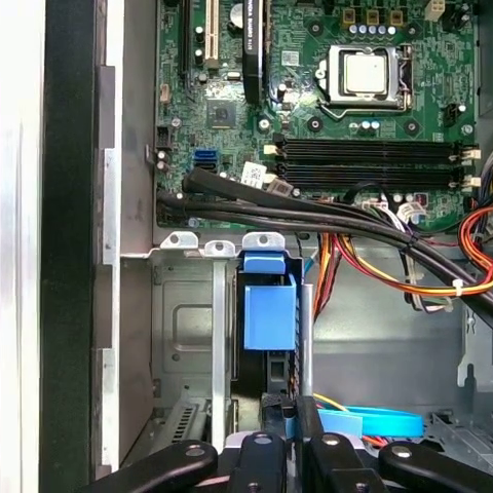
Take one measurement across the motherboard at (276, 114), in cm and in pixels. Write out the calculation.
Actual span ≈ 24.7 cm
Edges: (155, 114), (475, 114)
Span in pixels = 475 - 155 = 320 px
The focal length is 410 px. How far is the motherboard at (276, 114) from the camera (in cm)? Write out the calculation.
Distance = focal length · actual span / span in pixels = 410 · 24.7 / 320 = 31.6 cm
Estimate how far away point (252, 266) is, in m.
0.163
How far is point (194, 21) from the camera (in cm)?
30.6
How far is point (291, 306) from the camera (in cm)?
16.7
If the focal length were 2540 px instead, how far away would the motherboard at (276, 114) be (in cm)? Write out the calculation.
Distance = focal length · actual span / span in pixels = 2540 · 24.7 / 320 = 196.1 cm
